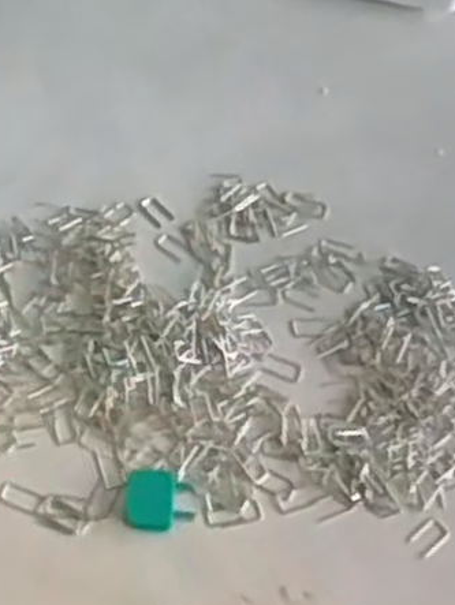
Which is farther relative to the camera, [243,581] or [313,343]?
[313,343]

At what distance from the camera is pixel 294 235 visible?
0.463 m

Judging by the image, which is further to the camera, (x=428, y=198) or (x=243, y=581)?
(x=428, y=198)

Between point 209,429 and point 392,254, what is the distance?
4.83 inches

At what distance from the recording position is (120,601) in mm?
371

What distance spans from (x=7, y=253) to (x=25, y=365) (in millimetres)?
53

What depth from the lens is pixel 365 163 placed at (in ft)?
1.614

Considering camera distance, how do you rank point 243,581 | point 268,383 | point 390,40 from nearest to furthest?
point 243,581 → point 268,383 → point 390,40

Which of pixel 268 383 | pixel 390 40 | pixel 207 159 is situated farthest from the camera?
pixel 390 40

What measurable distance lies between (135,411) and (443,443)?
0.123m

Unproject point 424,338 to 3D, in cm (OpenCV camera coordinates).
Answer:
(8.2, 1.4, 44.0)

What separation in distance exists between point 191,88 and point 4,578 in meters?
0.245

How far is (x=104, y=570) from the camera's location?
37.4cm

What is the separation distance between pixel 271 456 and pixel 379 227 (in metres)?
0.126

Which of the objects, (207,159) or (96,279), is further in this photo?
(207,159)

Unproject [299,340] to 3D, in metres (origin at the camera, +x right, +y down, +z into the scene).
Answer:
(0.030, 0.016, 0.436)

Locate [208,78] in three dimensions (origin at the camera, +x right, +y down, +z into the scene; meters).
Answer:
(-0.009, -0.110, 0.495)

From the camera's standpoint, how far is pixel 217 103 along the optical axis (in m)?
0.490

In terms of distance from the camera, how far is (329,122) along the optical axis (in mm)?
500

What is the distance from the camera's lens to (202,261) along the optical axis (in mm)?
446

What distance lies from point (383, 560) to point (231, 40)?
260 millimetres

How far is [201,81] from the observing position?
1.616 ft

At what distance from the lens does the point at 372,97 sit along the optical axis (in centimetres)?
51.0
